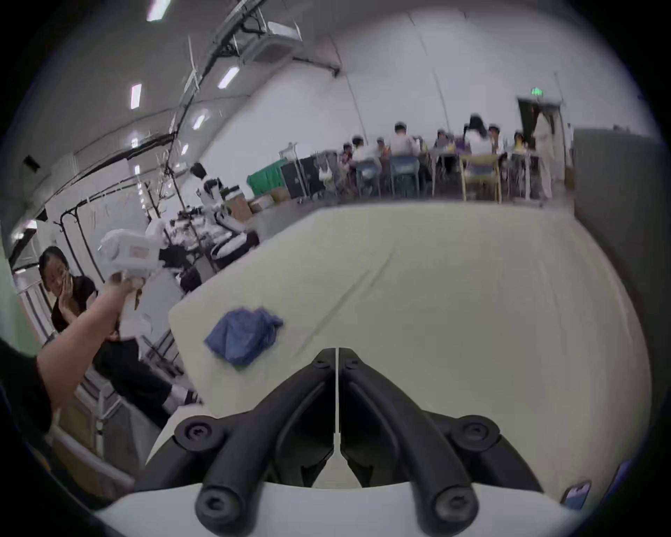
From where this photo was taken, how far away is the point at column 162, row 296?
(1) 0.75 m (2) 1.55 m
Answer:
(2) 1.55 m
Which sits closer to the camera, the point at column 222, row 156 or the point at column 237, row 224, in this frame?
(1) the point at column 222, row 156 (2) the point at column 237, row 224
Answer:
(2) the point at column 237, row 224
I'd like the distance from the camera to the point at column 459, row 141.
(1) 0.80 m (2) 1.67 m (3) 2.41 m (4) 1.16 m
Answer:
(3) 2.41 m
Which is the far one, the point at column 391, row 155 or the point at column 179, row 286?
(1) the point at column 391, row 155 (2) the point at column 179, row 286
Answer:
(1) the point at column 391, row 155
